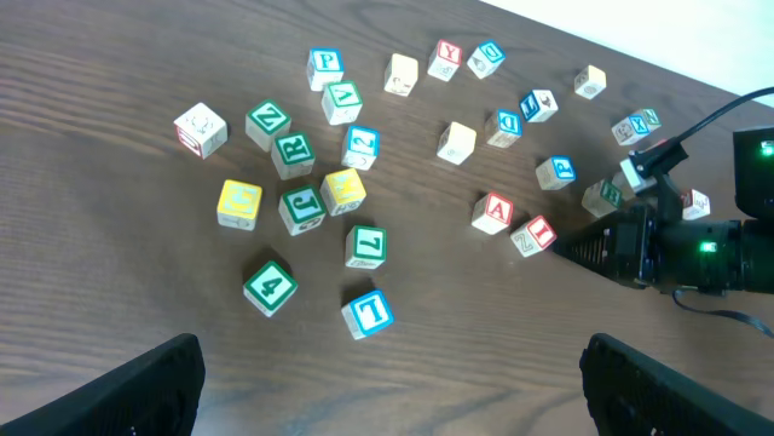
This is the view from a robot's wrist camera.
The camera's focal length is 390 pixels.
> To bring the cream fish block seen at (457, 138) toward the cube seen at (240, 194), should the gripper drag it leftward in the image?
yes
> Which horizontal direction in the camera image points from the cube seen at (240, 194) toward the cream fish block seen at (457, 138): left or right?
right
